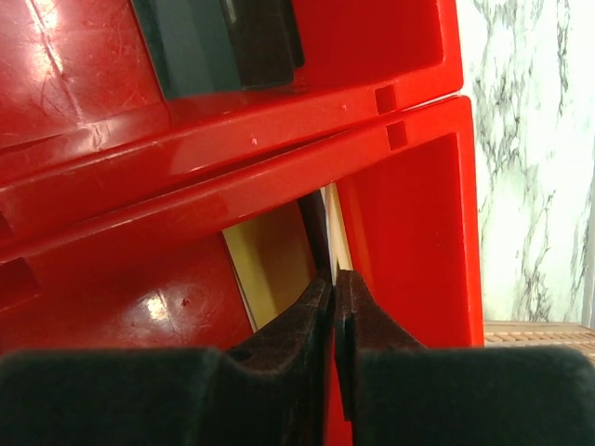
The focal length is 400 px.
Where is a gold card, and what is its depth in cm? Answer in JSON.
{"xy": [273, 261], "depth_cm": 17.1}
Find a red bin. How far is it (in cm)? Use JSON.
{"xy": [415, 214], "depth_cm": 15.7}
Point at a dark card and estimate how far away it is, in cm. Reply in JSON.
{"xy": [219, 42], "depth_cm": 14.8}
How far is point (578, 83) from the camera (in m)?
0.338
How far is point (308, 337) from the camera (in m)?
0.083
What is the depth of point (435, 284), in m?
0.163
